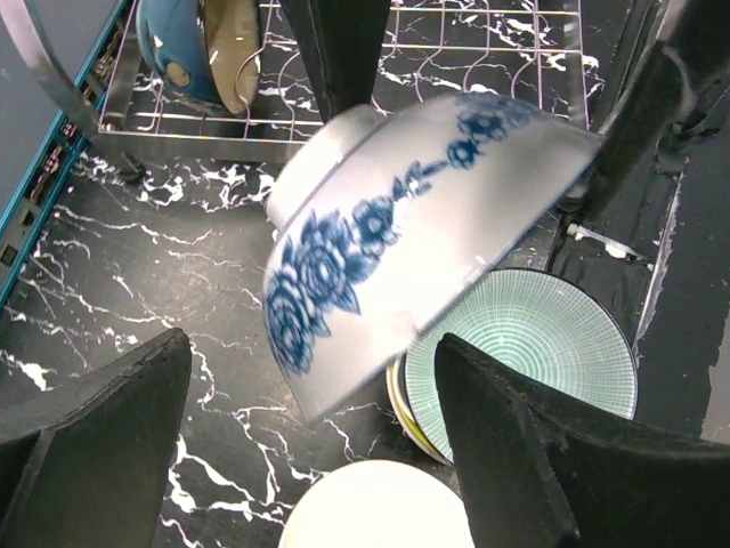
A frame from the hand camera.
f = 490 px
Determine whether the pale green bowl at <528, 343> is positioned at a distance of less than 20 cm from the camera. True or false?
false
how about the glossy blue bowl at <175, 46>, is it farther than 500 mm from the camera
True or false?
false
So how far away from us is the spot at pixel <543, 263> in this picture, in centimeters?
41 cm, roughly.
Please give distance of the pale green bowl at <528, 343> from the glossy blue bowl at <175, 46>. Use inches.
About 12 in.
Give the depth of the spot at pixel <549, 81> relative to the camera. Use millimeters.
The depth is 465 mm.
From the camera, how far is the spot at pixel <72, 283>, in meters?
It's 0.40 m away.
